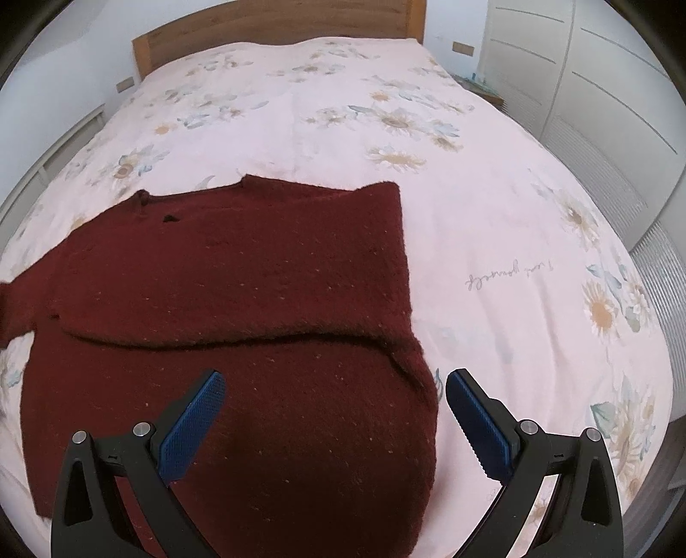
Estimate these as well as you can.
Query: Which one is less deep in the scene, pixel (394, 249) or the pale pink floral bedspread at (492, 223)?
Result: pixel (394, 249)
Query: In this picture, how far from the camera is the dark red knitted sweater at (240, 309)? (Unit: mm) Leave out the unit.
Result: 195
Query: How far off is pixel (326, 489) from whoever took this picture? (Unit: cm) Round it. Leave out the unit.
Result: 14
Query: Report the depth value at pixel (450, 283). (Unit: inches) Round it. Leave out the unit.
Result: 9
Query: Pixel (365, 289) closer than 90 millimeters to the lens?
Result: no
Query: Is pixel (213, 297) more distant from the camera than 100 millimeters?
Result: yes
